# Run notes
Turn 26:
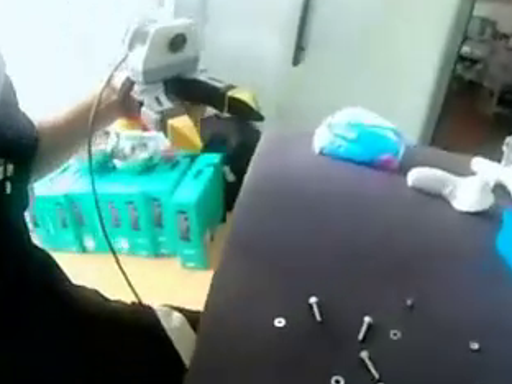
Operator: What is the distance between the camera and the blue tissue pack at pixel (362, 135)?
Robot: 54.0 cm
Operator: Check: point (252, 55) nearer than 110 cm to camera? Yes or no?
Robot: no
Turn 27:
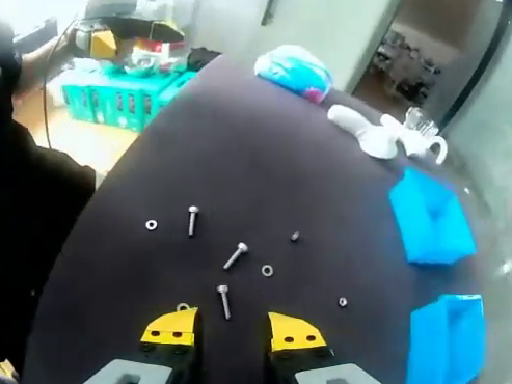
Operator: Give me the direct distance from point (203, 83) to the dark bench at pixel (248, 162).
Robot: 18.8 cm
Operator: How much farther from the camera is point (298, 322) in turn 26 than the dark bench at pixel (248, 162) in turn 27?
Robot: 4.5 cm
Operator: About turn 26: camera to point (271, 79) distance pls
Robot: 175.3 cm
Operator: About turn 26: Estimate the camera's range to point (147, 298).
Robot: 128.8 cm
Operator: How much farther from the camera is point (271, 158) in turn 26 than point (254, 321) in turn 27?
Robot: 41.8 cm
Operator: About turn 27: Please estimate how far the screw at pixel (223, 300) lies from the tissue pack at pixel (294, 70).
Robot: 38.6 cm
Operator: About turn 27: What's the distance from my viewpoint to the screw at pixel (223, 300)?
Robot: 14.4 cm
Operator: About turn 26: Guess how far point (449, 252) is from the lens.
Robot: 36.0 cm
